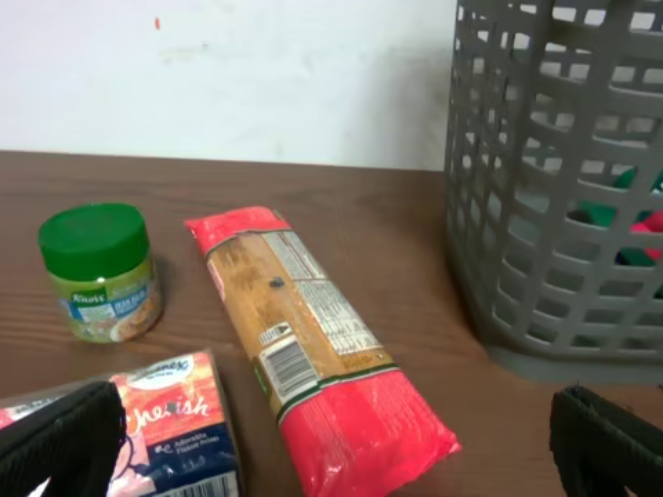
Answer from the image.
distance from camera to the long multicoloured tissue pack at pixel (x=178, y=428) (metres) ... 0.210
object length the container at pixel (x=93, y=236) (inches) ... 3.8
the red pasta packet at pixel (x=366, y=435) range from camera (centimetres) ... 23.9
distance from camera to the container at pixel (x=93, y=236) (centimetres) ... 29.1
